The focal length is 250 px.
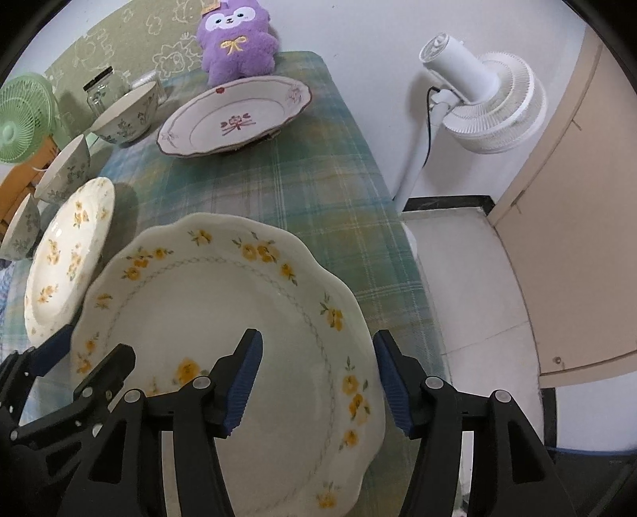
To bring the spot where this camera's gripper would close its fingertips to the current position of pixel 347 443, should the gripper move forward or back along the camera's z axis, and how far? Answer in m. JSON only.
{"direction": "back", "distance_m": 0.038}

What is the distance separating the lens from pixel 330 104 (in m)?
0.245

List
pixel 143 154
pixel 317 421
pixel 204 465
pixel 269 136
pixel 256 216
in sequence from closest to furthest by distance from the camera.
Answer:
pixel 204 465 < pixel 317 421 < pixel 256 216 < pixel 269 136 < pixel 143 154

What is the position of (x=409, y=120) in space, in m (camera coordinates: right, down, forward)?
(0.271, -0.445, 0.582)

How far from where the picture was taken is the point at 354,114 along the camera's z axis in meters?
0.558

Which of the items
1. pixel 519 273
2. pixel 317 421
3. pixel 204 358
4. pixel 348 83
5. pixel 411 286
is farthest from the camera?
pixel 519 273

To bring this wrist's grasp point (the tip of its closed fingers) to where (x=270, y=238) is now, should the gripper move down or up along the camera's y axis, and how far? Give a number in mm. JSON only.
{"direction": "up", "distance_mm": 55}

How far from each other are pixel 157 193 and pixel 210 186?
2.66 inches

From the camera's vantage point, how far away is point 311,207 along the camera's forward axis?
179mm

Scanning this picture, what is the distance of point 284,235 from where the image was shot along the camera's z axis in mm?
129

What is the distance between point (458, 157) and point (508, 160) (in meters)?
0.271

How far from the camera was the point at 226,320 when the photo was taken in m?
0.139

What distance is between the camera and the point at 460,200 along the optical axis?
0.986 meters

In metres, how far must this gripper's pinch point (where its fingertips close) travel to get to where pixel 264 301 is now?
0.038

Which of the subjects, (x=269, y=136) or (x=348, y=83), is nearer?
(x=269, y=136)

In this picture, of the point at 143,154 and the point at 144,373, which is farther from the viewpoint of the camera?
the point at 143,154

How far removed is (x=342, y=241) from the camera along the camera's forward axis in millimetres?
166

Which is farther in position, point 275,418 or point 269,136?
point 269,136

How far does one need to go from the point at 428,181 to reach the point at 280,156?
33.78 inches

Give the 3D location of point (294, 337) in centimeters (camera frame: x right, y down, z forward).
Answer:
(-1.2, 3.5, 12.8)

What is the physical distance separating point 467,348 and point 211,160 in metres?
0.982

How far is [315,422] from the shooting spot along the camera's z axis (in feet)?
0.357

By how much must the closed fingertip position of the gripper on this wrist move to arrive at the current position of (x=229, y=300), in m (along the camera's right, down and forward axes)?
(-0.054, -0.019, 0.013)

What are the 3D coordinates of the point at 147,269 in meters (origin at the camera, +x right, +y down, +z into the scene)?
(-0.117, -0.002, 0.141)

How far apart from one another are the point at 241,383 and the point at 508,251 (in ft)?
4.116

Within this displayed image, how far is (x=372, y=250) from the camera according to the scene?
16.3cm

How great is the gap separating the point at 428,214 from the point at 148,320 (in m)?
1.127
